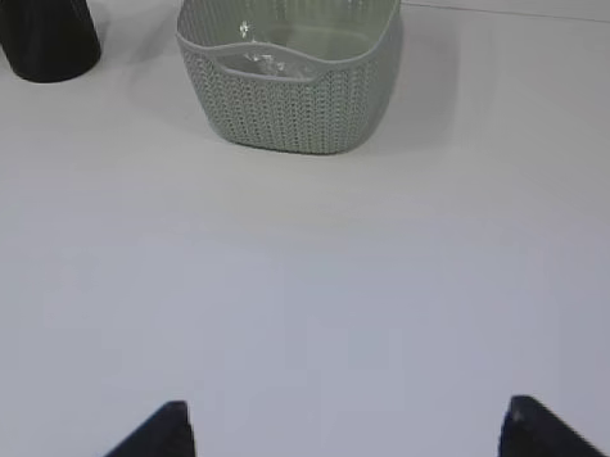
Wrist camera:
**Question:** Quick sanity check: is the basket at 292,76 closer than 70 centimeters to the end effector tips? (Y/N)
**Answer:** Y.

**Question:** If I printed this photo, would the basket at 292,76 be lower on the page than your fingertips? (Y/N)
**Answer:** N.

